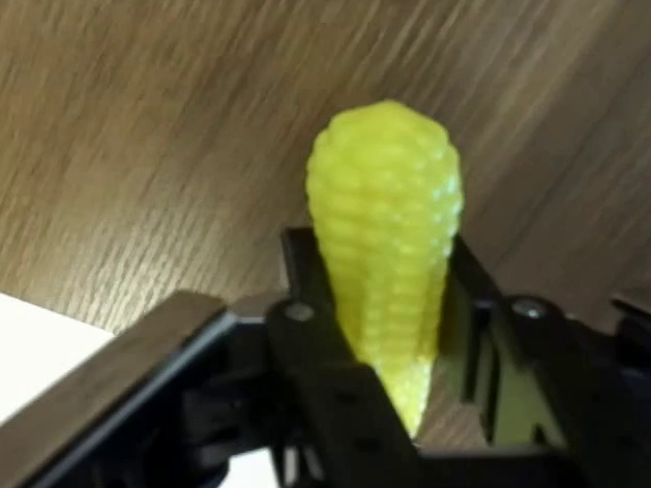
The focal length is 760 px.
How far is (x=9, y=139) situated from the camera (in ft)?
0.596

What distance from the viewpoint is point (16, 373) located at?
111.3 cm

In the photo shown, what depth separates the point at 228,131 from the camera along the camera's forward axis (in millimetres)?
184

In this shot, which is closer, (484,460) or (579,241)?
(484,460)

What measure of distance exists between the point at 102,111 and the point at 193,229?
4.0 cm

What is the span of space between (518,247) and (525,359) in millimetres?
91

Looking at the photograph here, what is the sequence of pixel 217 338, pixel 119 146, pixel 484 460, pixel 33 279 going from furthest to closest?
pixel 33 279 → pixel 119 146 → pixel 217 338 → pixel 484 460

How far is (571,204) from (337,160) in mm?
77

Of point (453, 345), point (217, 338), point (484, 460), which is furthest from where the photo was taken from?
point (453, 345)

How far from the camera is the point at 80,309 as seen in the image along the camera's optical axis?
0.697ft

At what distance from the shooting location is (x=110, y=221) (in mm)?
197

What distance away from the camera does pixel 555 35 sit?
0.175 meters

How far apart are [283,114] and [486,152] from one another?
0.051 m

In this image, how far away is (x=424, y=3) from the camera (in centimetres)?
17.0

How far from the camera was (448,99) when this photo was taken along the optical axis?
0.182 metres

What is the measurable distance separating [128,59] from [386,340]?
8.7 centimetres

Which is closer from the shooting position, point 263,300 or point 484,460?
point 484,460

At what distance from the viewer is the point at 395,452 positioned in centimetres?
9.0

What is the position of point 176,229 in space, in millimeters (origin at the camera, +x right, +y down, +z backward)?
(-40, -4, -199)

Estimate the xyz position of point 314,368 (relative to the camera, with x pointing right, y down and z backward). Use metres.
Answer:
(-0.002, 0.017, -0.106)

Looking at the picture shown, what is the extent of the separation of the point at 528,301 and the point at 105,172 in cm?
10.8

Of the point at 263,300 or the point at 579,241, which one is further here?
the point at 579,241

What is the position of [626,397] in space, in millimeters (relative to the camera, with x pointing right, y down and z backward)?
(38, 20, -103)
